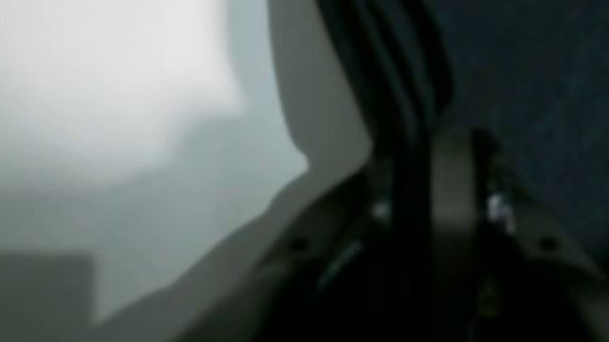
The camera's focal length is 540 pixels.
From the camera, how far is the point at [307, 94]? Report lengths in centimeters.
12.6 cm.
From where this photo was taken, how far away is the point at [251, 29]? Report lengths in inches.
5.0 in.
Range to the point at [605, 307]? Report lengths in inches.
2.5 in.
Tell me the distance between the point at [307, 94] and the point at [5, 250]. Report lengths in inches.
2.8 in.
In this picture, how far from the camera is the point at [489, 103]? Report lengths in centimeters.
12.0 cm.
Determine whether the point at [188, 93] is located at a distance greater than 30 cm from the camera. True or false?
False.
